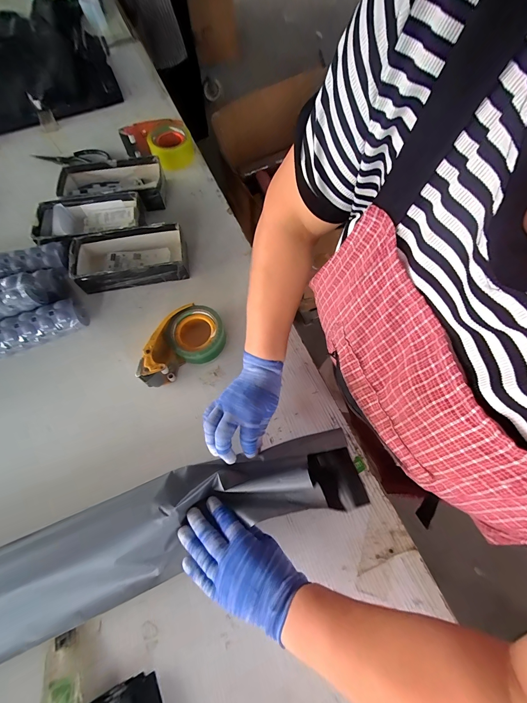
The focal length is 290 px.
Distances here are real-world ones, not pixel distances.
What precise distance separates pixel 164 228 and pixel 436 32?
21.31 inches

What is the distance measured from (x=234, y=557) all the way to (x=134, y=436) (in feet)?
0.97

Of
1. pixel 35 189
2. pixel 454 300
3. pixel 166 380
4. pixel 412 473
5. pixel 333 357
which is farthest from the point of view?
pixel 35 189

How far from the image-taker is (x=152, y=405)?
54.1 cm

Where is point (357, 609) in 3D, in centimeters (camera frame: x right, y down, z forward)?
(9.1, 25.1, 28.4)

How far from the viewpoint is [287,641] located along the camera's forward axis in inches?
12.28

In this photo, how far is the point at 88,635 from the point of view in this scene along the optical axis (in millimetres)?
384

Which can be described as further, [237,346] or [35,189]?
[35,189]

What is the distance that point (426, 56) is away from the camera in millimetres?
171

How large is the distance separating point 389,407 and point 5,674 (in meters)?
0.63

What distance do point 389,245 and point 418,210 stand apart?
29 mm

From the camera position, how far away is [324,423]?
48.5 centimetres

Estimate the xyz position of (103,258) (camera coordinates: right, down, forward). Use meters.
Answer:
(-0.355, -0.206, 0.647)

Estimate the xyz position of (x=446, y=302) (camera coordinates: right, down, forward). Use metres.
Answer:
(0.131, -0.035, 0.208)

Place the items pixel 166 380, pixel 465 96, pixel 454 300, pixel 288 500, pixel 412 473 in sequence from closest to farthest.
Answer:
pixel 465 96
pixel 454 300
pixel 412 473
pixel 288 500
pixel 166 380

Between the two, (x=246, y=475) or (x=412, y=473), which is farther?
(x=246, y=475)

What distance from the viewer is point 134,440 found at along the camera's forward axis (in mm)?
536

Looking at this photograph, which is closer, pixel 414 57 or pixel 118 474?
pixel 414 57

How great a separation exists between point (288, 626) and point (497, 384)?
323 mm

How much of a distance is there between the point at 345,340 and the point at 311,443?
8.62 inches

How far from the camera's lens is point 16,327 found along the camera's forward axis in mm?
515

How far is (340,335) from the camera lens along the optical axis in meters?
0.28

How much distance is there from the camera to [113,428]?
530 mm
